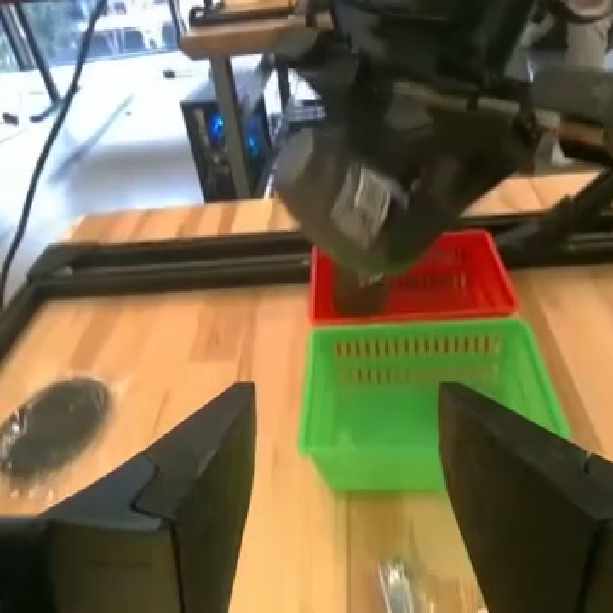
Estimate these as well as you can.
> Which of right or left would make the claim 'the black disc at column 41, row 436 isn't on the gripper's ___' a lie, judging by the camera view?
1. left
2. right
1
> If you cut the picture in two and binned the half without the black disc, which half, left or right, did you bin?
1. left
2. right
2
